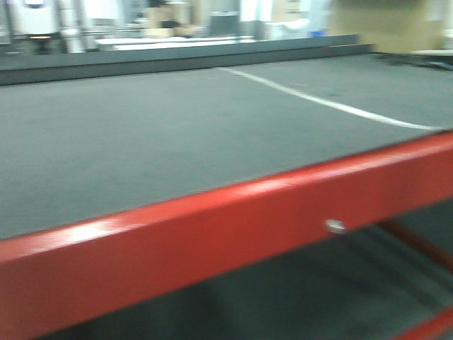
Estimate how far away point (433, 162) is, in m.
0.52
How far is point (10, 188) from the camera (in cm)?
43.9
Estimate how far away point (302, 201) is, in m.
0.43
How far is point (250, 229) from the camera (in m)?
0.41
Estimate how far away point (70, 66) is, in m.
1.10
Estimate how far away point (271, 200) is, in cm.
40.8
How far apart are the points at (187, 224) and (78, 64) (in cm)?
93.9
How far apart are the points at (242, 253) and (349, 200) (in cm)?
16.7
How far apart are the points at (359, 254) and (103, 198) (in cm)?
137.4
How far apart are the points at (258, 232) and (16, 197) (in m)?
0.29
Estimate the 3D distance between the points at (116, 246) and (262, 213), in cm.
16.7
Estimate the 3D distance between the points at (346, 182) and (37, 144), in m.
0.50
